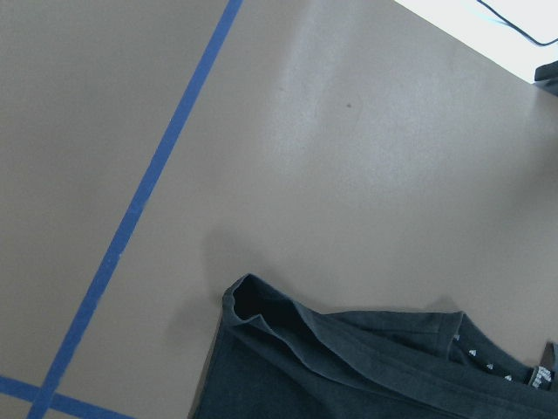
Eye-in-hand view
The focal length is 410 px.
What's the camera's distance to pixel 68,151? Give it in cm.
28.3
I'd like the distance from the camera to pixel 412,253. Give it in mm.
346
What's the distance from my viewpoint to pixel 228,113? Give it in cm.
31.8
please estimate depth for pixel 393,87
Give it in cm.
36.3
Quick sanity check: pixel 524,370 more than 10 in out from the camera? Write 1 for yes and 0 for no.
1
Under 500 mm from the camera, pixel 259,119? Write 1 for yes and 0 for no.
1
